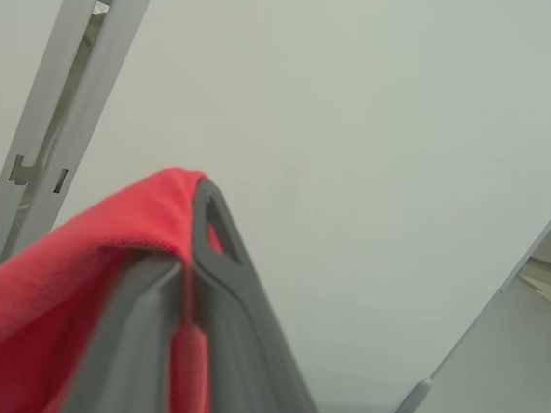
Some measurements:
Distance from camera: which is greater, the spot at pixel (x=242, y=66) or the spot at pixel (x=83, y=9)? The spot at pixel (x=242, y=66).
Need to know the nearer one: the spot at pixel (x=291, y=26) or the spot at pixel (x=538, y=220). The spot at pixel (x=291, y=26).
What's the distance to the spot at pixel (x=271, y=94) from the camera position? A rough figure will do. 64cm.
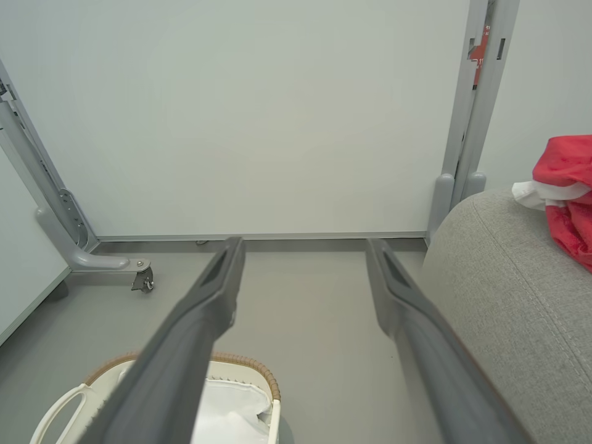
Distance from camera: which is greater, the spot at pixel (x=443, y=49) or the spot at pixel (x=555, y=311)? The spot at pixel (x=443, y=49).
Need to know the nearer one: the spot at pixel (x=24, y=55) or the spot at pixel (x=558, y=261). The spot at pixel (x=558, y=261).
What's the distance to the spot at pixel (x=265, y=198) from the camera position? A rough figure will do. 77cm.
